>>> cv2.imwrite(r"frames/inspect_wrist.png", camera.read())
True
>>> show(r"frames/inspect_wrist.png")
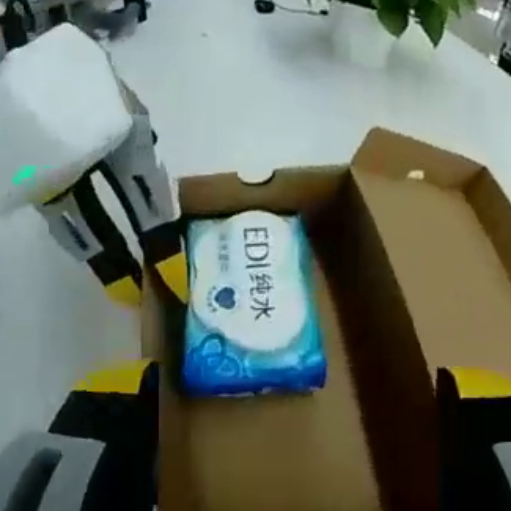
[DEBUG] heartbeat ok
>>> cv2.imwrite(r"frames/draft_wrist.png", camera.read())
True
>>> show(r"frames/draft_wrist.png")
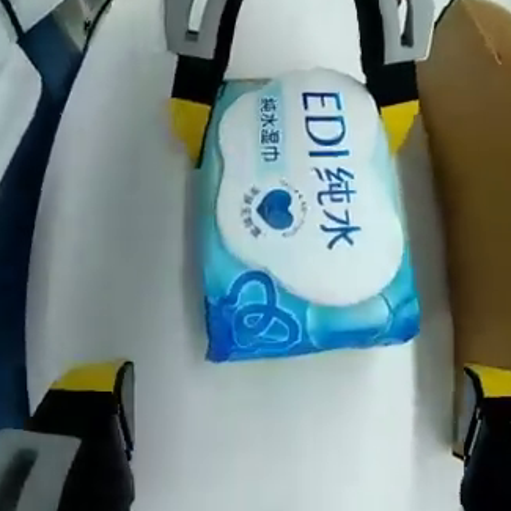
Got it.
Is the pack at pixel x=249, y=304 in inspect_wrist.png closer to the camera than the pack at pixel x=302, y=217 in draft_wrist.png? No
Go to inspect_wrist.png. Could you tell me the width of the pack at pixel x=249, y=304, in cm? Approx. 8.7 cm
